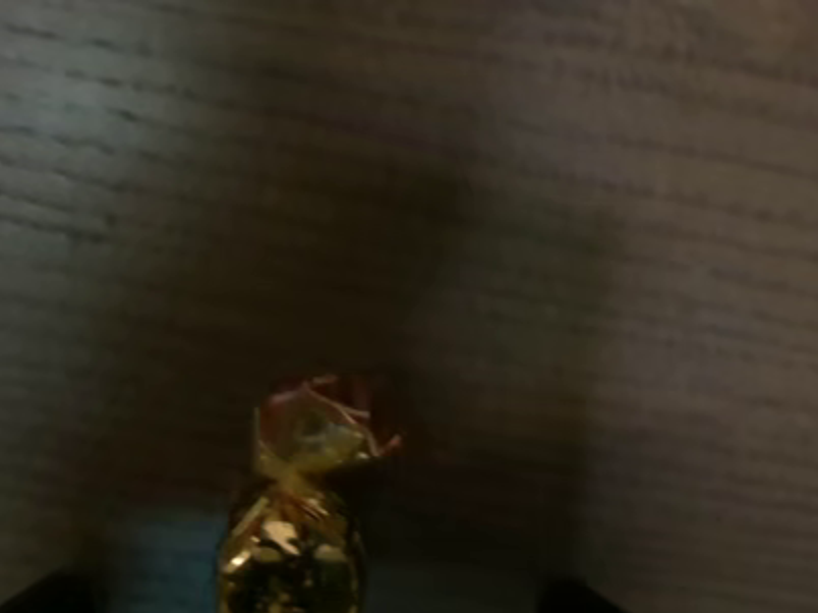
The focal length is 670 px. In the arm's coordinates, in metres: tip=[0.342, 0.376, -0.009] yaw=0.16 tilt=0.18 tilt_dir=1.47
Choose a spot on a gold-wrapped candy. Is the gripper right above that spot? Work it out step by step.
Gold-wrapped candy: pixel (289, 561)
Where the gripper would land: (324, 577)
Offset right in the picture ~ -0.005 m
Offset up in the picture ~ 0.009 m
Picture right, in the arm's axes = (cos(yaw), sin(yaw)) = (cos(0.16), sin(0.16)) = (0.987, 0.159)
Picture up, in the arm's axes = (-sin(yaw), cos(yaw)) = (-0.159, 0.987)
Move = offset right * picture right + offset up * picture up = -0.005 * (0.987, 0.159) + 0.009 * (-0.159, 0.987) = (-0.006, 0.008) m
New position = tip + move = (0.342, 0.376) + (-0.006, 0.008) = (0.336, 0.384) m
Distance to move = sqrt((-0.006)**2 + 0.008**2) = 0.010 m
Lined up (within 0.02 m)? 0.010 < 0.02, so yes
